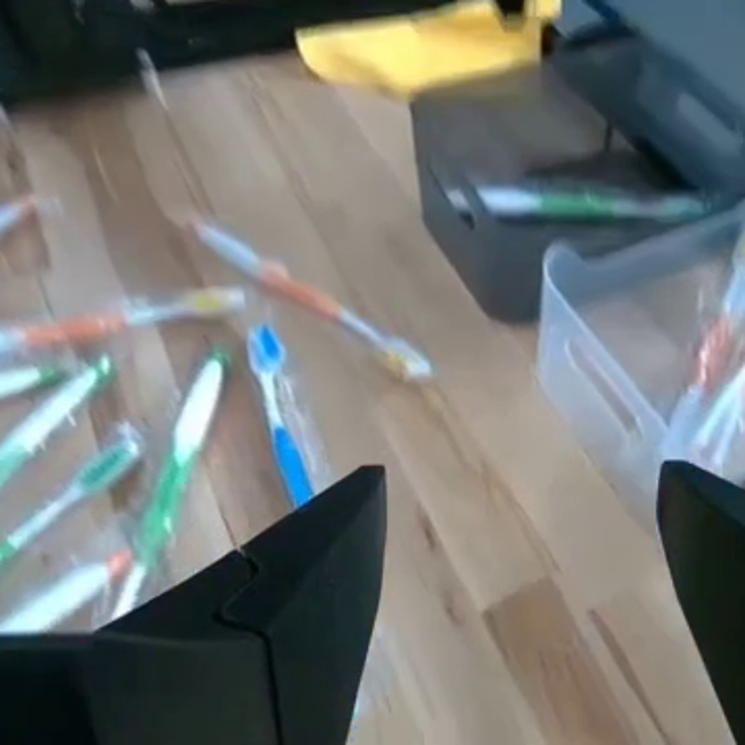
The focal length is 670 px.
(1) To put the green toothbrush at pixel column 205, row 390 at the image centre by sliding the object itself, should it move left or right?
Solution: right
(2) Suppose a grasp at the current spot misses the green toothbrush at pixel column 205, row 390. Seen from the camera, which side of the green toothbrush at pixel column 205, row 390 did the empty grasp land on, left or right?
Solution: right
